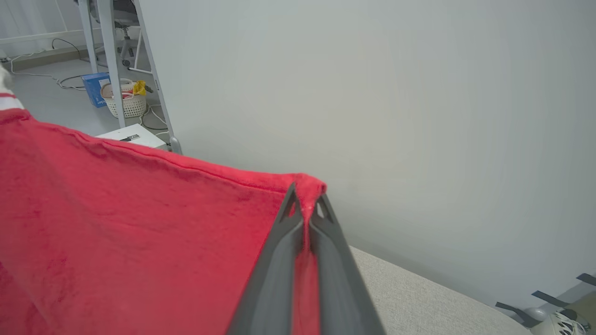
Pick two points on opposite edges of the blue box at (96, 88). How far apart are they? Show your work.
True size ≈ 22.2 cm
Edge pixels: (94, 73), (100, 106)
Size in the image = √((100 − 94)² + (106 − 73)²) = 34 px
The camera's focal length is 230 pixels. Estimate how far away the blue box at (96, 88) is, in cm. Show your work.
Distance from the camera = focal length × true size ÷ size in the image = 230 × 22.2 ÷ 34 = 150.2 cm
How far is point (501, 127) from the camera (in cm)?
35.6
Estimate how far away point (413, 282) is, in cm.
39.3
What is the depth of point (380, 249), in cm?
61.3
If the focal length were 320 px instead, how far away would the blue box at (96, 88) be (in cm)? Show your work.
Distance from the camera = focal length × true size ÷ size in the image = 320 × 22.2 ÷ 34 = 208.9 cm
